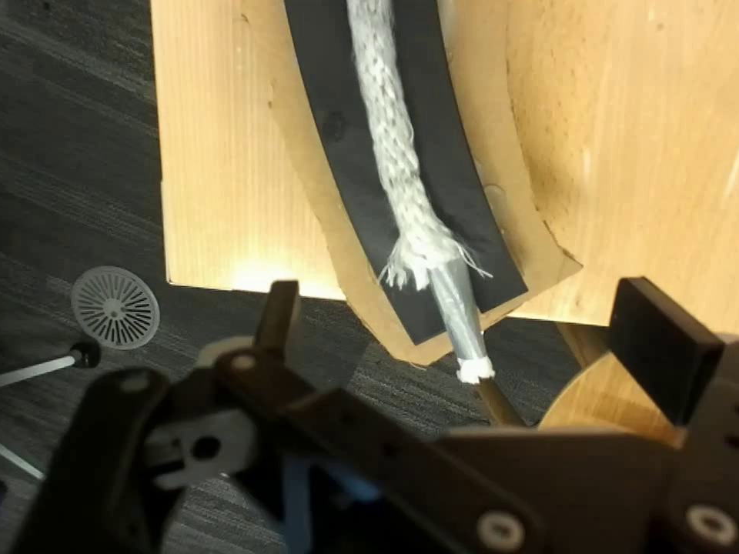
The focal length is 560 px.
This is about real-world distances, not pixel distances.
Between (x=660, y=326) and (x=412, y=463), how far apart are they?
8.9cm

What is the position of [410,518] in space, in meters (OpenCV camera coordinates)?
(0.005, 0.032, 0.074)

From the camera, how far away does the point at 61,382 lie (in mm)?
1446

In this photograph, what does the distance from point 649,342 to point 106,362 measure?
147.5 cm

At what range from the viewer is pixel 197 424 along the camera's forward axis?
108mm

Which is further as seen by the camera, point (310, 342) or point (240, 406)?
point (310, 342)

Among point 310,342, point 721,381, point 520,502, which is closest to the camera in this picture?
point 520,502

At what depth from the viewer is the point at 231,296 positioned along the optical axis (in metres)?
1.32

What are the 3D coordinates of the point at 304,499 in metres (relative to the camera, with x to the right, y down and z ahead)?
(-0.011, 0.039, 0.099)

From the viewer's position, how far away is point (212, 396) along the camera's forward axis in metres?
0.11

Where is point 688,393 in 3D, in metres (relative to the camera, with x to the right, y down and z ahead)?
(0.072, 0.027, 0.129)

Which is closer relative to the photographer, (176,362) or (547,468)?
(547,468)

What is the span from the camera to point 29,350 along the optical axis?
142.5cm

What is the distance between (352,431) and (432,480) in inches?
0.65

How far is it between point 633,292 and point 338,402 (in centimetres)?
9.7

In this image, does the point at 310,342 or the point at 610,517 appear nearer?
the point at 610,517

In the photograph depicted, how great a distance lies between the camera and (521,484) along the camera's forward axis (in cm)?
7.3

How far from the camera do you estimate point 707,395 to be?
9.7cm

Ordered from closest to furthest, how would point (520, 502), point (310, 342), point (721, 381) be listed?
point (520, 502), point (721, 381), point (310, 342)

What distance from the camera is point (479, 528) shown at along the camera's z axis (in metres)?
0.07

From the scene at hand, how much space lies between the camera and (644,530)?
2.98 inches
